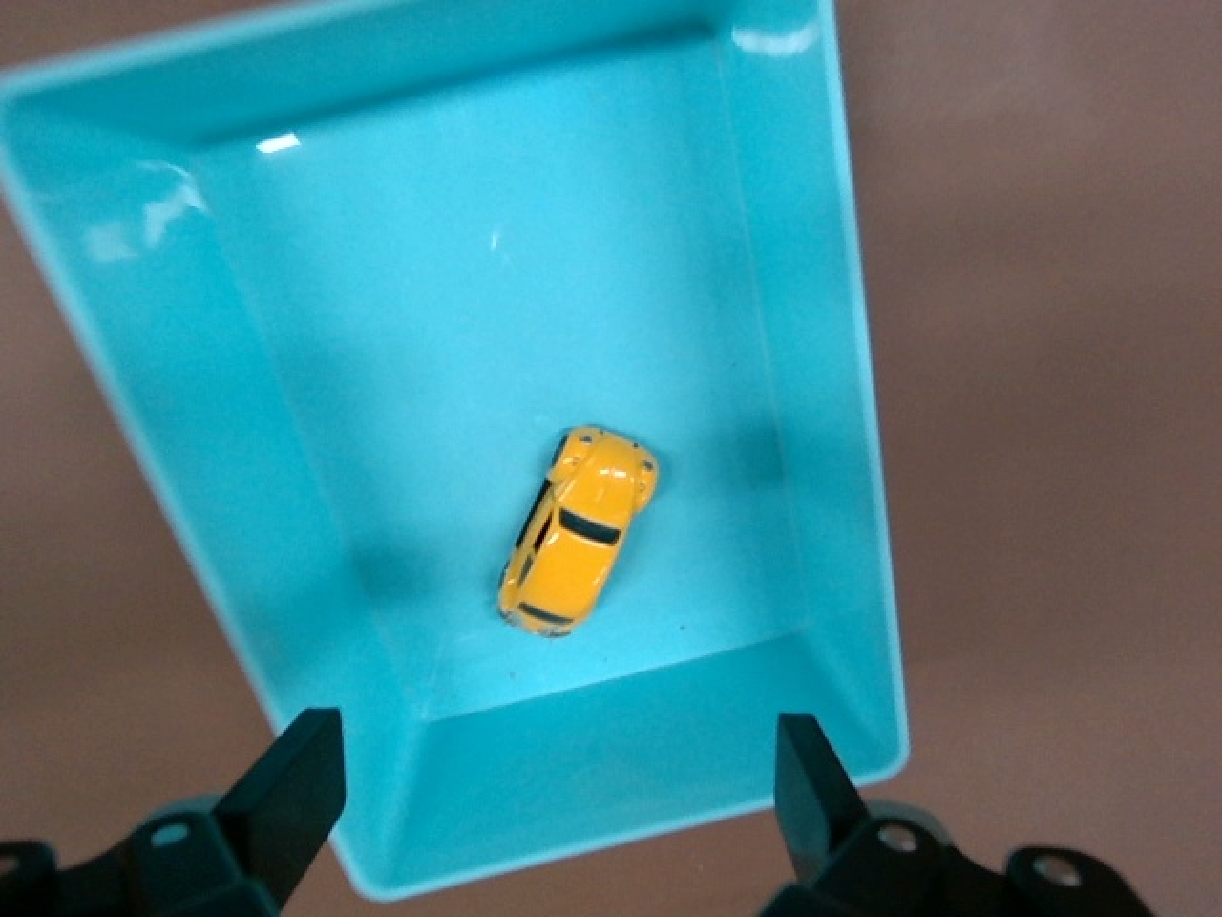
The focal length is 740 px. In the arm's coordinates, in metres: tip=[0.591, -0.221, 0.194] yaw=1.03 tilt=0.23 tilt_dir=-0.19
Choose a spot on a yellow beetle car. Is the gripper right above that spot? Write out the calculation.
Yellow beetle car: pixel (600, 482)
Spot straight below the gripper: (555, 460)
Gap right in the image ≈ 0.020 m
Gap up in the image ≈ -0.009 m
Image right, in the arm's axes = (cos(yaw), sin(yaw)) = (cos(1.03), sin(1.03)) = (0.515, 0.857)
Image up, in the arm's axes = (-sin(yaw), cos(yaw)) = (-0.857, 0.515)
Move = gap right · image right + gap up · image up = 0.020 · (0.515, 0.857) + (-0.009) · (-0.857, 0.515) = (0.018, 0.013) m
Target = tip + move = (0.591, -0.221) + (0.018, 0.013) = (0.609, -0.208) m
Length of the move = √(0.018² + 0.013²) = 0.022 m
Lined up (within 0.02 m)? 0.022 ≥ 0.02, so no
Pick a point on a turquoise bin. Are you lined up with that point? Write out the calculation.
Turquoise bin: pixel (363, 247)
Spot straight below the gripper: (555, 460)
Gap right in the image ≈ -0.077 m
Gap up in the image ≈ 0.095 m
Image right, in the arm's axes = (cos(yaw), sin(yaw)) = (cos(1.03), sin(1.03)) = (0.515, 0.857)
Image up, in the arm's axes = (-sin(yaw), cos(yaw)) = (-0.857, 0.515)
Move = gap right · image right + gap up · image up = -0.077 · (0.515, 0.857) + 0.095 · (-0.857, 0.515) = (-0.121, -0.017) m
Target = tip + move = (0.591, -0.221) + (-0.121, -0.017) = (0.470, -0.238) m
Length of the move = √((-0.121)² + (-0.017)²) = 0.122 m
Lined up (within 0.02 m)? 0.122 ≥ 0.02, so no
